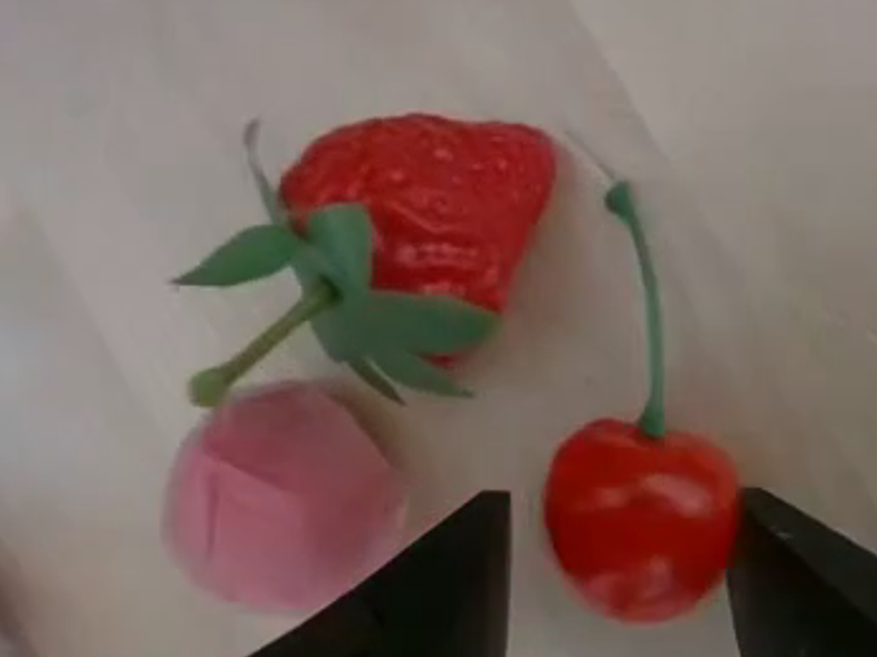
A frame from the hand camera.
If the strawberry at [405, 203] and the red toy cherry at [640, 491] traded places, would the red toy cherry at [640, 491] end up to the left or right of the strawberry at [405, 203]?
left
Was the camera aimed too far right to have the pink ball centred?
yes
From the camera's view, to catch the red toy cherry at [640, 491] before it topples sideways into the pink ball, put the support on its left or right side?
left
